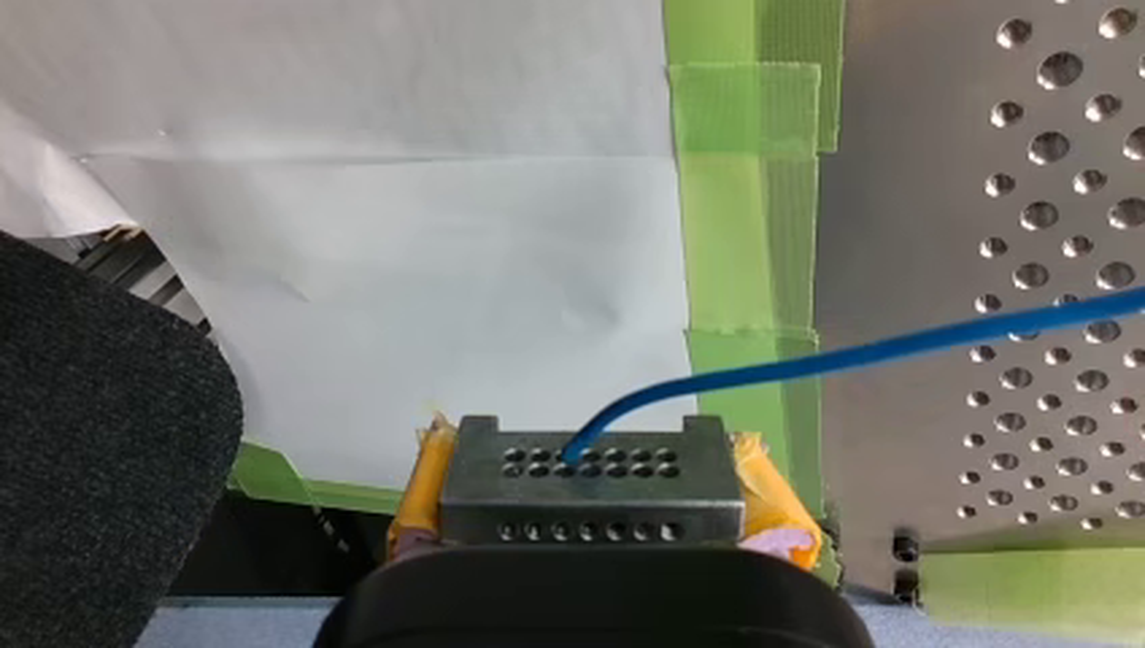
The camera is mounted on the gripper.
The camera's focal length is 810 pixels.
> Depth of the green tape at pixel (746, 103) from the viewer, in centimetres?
21.8 cm
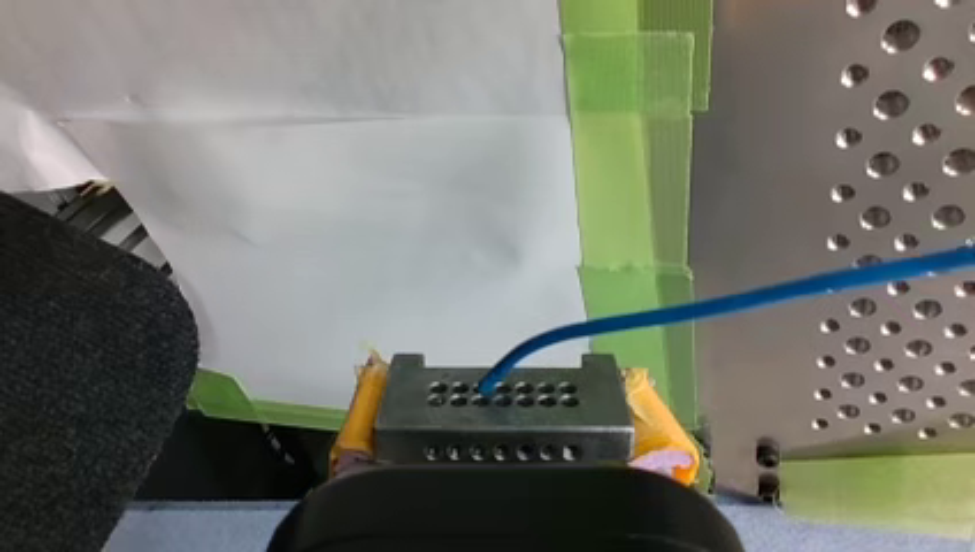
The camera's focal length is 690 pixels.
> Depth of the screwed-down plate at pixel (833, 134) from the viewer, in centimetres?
21.0 cm
